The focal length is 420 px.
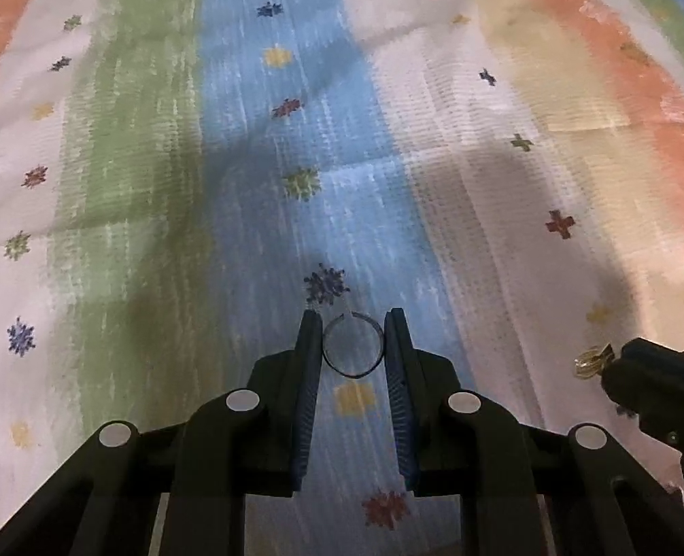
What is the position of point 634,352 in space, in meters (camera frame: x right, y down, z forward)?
(0.103, 0.030, 0.121)

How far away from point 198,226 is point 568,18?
14.59 inches

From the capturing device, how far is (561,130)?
245mm

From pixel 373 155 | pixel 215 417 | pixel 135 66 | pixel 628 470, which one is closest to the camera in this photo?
pixel 628 470

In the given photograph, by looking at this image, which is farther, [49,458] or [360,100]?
[360,100]

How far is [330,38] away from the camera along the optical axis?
0.270 metres

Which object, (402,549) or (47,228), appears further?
(47,228)

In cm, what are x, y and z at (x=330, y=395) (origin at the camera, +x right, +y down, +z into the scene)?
(-0.5, 5.7, 19.6)

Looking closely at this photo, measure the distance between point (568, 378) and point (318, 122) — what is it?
0.679 feet

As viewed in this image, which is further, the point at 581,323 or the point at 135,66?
the point at 135,66

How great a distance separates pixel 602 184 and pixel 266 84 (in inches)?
9.28

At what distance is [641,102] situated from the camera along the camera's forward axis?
262mm

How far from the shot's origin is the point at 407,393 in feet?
0.294

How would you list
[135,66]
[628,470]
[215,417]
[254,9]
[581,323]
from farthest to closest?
[254,9] > [135,66] > [581,323] > [215,417] > [628,470]

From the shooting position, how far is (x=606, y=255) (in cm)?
21.7

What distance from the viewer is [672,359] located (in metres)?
0.107

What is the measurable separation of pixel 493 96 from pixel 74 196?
287mm

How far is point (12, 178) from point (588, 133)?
0.417 metres

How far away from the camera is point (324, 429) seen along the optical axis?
19.1 cm

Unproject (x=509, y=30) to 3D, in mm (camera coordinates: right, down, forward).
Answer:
(138, -199, 279)

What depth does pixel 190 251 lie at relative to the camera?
0.217 m

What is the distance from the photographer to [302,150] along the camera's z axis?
0.236 meters

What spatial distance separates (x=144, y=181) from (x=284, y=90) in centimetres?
10.9
